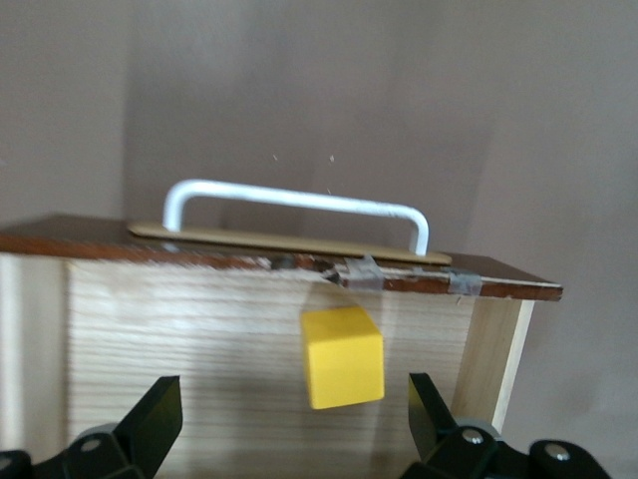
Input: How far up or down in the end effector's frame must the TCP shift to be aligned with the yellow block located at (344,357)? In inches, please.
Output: Down: 0.9 in.
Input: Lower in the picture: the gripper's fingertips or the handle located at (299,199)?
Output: The gripper's fingertips.
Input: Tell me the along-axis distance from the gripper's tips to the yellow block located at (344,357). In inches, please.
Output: 3.0 in.
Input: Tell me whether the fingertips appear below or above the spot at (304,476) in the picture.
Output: Above.
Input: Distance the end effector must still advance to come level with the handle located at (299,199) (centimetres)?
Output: 8.2 cm.
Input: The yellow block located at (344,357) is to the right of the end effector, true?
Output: Yes.
